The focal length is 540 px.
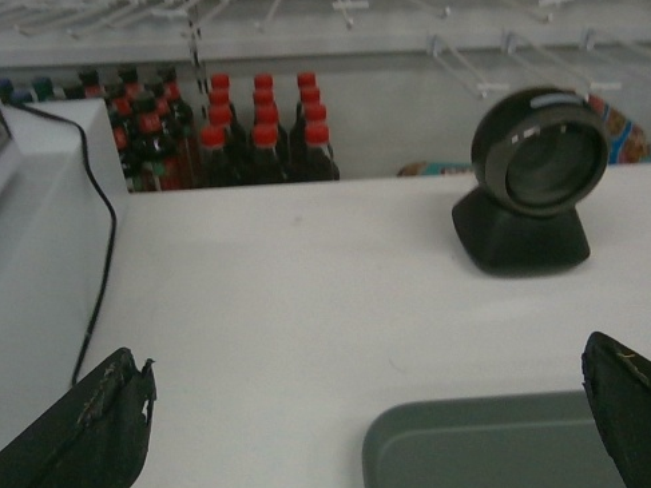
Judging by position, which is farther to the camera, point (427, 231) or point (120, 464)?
point (427, 231)

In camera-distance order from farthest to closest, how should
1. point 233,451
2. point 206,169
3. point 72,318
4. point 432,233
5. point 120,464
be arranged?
point 206,169 → point 432,233 → point 72,318 → point 233,451 → point 120,464

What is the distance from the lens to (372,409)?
32.9 cm

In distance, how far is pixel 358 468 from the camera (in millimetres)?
298

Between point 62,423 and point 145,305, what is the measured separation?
0.345 metres

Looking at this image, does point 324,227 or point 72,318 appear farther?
point 324,227

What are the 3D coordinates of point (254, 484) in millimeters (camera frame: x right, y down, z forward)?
(-39, 131, 292)

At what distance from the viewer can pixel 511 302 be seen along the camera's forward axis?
0.405m

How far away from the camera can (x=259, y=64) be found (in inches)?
36.57

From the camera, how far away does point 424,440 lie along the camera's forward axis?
0.305 m

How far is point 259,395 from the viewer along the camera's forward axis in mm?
340

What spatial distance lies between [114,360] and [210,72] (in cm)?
91.4

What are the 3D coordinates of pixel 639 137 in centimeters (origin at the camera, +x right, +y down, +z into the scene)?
(42.4, -14.5, 73.3)

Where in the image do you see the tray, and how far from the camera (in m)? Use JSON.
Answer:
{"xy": [485, 475], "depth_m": 0.290}

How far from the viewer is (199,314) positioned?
1.304 feet

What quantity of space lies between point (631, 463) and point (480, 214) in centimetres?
35.3

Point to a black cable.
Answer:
(110, 246)

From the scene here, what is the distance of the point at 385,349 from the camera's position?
0.370m

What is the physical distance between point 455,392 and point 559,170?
0.593 ft
